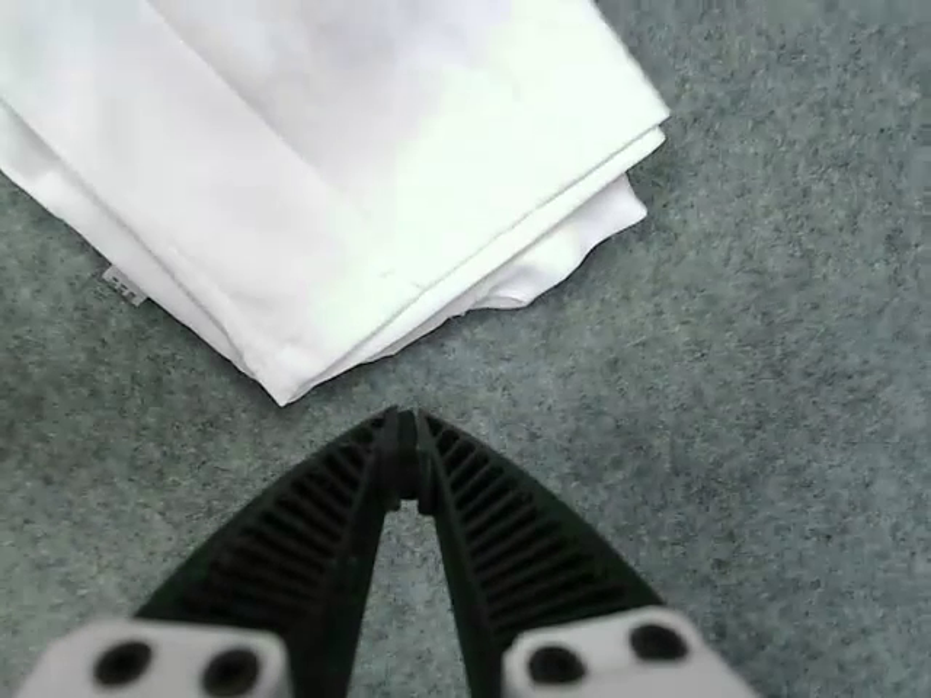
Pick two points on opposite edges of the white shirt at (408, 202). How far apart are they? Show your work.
Actual span ~ 17.6 cm
Edge pixels: (38, 202), (640, 202)
Apparent span = 640 - 38 = 602 px
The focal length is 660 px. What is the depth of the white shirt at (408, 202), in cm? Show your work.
Depth = focal length * actual span / apparent span = 660 * 17.6 / 602 = 19.3 cm
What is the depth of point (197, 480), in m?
0.230
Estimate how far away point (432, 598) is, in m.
0.250
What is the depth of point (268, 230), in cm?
19.9
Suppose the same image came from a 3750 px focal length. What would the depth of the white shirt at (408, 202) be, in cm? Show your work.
Depth = focal length * actual span / apparent span = 3750 * 17.6 / 602 = 109.6 cm
